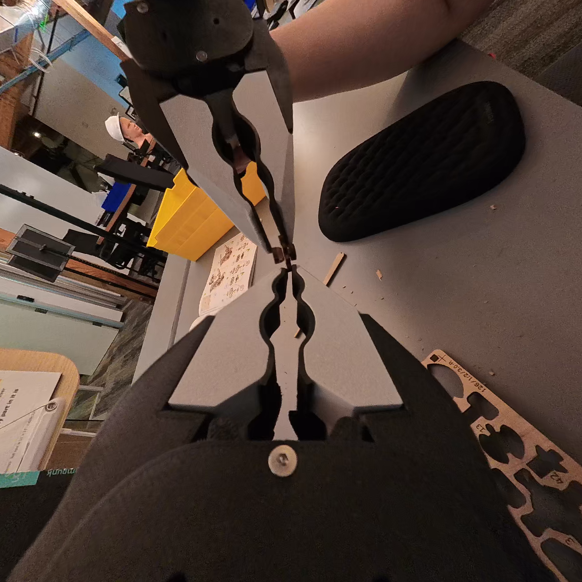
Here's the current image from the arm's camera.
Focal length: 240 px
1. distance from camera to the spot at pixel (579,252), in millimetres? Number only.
141
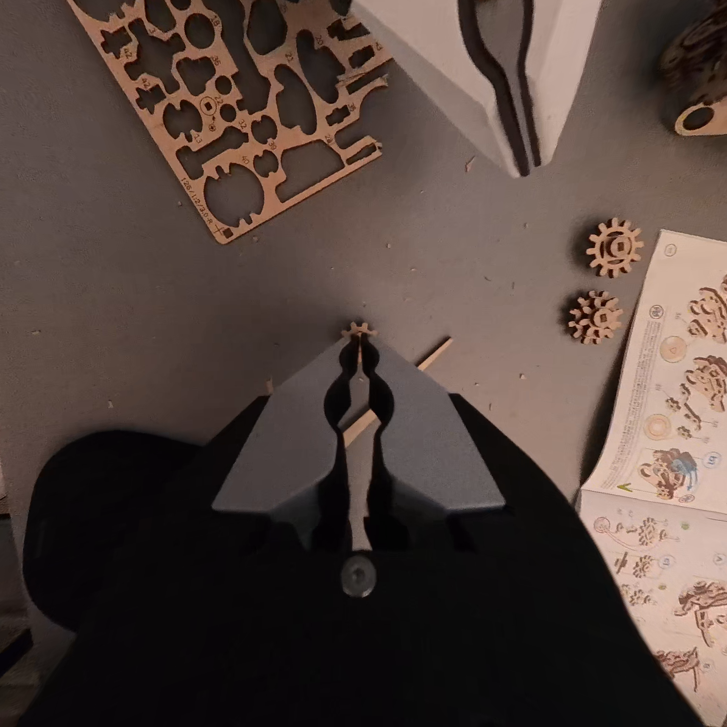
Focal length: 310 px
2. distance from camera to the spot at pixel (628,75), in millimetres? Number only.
154
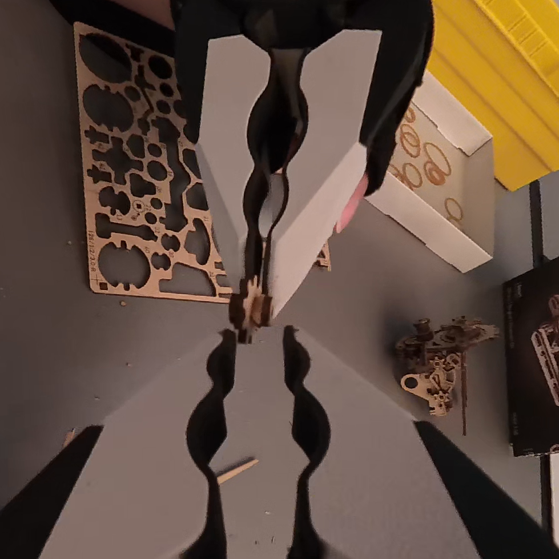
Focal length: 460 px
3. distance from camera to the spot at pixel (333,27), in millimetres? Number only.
186
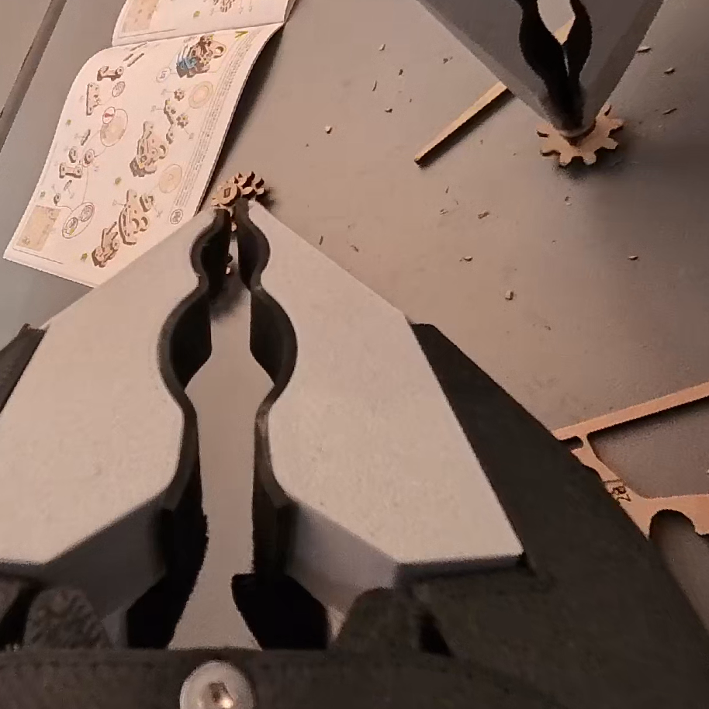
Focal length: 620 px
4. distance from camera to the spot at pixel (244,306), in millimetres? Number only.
239
